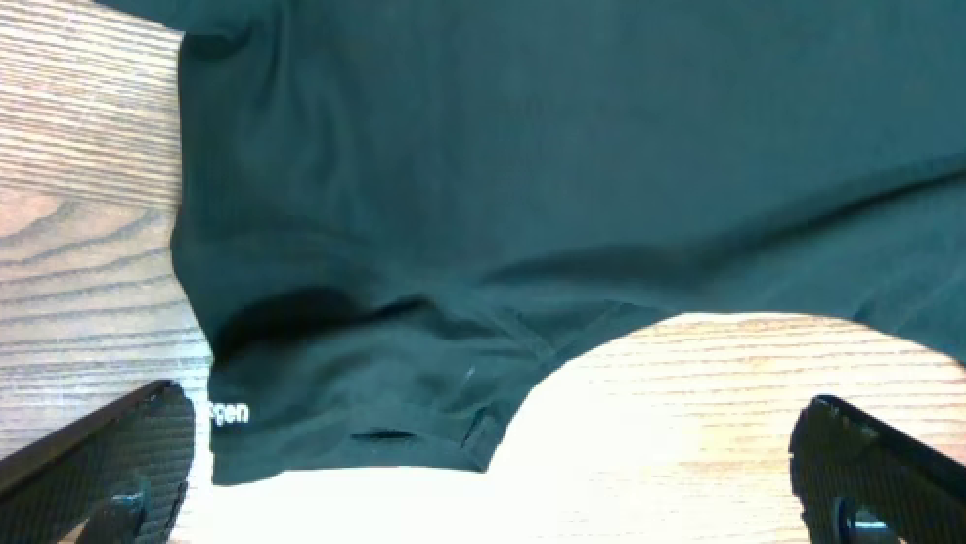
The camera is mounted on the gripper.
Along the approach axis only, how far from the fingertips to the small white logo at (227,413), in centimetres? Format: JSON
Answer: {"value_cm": 14}
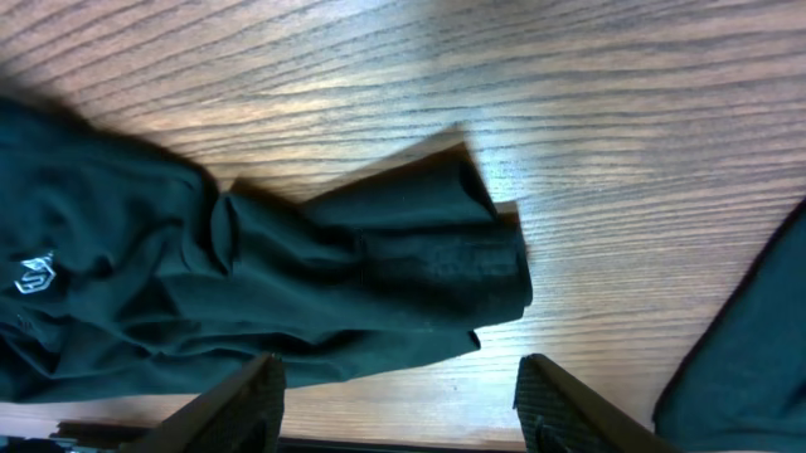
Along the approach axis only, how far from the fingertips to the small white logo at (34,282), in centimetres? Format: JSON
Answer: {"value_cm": 14}
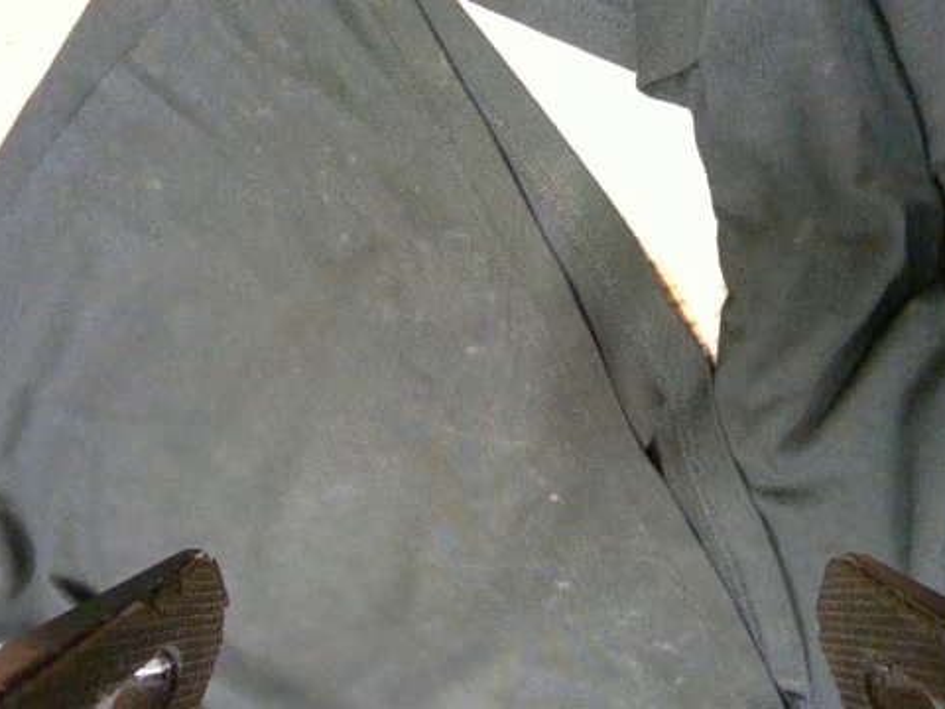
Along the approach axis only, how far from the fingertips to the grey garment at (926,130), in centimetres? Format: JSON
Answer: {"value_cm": 12}
